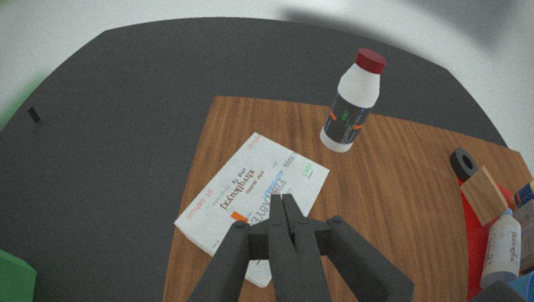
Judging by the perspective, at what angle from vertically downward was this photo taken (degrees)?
approximately 39 deg
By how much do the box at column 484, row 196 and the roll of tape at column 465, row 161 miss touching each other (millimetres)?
approximately 7 millimetres
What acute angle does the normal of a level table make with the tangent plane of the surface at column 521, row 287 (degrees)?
approximately 1 deg
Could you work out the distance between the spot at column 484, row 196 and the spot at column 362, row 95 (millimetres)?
approximately 266 millimetres
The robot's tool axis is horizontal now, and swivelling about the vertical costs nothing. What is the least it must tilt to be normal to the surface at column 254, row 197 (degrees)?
approximately 90 deg
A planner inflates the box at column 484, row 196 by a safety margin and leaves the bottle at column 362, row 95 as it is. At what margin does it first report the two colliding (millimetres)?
approximately 213 millimetres
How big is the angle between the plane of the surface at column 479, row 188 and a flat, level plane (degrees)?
approximately 90 deg
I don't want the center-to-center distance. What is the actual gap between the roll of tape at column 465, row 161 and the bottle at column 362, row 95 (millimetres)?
approximately 207 millimetres
